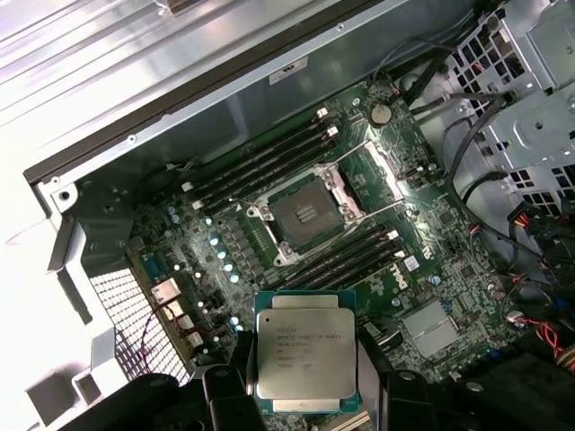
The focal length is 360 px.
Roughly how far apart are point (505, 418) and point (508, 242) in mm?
297

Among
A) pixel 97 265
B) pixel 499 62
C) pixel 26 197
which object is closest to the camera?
pixel 26 197

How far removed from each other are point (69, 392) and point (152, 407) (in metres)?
0.354

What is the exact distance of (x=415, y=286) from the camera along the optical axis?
356 mm

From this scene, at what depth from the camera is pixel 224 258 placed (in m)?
0.351

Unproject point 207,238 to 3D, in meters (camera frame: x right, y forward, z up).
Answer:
(-0.077, 0.351, -0.016)

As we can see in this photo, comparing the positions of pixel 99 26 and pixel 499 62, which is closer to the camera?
pixel 499 62

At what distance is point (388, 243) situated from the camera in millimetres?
346

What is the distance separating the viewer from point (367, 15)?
0.681ft

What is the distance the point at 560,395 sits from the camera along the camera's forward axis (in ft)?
0.888

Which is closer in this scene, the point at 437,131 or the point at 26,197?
the point at 26,197

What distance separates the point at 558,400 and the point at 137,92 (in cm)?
46.8

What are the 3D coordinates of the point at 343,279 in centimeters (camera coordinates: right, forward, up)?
(5.7, 35.0, -5.6)

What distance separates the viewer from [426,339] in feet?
1.145

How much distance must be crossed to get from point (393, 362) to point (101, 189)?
1.018 ft

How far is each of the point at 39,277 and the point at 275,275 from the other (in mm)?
198

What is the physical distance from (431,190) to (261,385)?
28.2 cm

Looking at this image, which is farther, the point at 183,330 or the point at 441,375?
the point at 441,375

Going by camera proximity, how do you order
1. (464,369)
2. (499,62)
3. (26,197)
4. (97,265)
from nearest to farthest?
(26,197) < (97,265) < (499,62) < (464,369)

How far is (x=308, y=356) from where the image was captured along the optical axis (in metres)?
0.147

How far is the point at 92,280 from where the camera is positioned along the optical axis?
0.249 metres

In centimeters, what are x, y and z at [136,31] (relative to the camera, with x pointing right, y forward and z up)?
(-16.0, 37.8, 20.4)

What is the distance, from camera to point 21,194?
201mm
